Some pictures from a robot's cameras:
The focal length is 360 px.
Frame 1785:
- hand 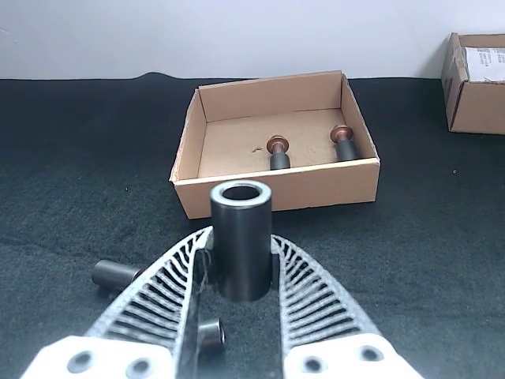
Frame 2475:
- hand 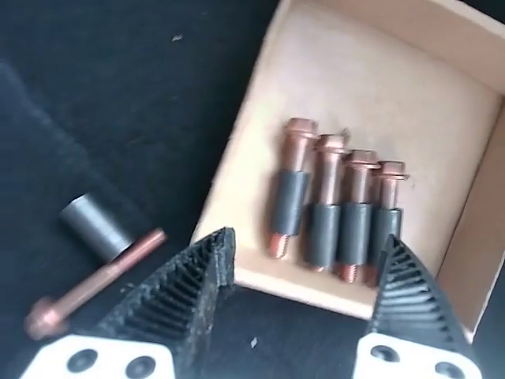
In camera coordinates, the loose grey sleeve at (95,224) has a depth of 18.5 cm.
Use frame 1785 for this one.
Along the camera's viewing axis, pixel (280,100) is 39.3 cm out.
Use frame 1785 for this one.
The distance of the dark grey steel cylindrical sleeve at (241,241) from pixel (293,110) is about 30.4 cm.
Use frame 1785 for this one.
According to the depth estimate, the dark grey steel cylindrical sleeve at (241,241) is 11.7 cm from the camera.
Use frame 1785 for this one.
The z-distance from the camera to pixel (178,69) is 51.3 cm.
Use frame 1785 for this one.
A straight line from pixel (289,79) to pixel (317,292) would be 31.3 cm long.
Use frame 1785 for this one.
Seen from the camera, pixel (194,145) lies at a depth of 35.7 cm.
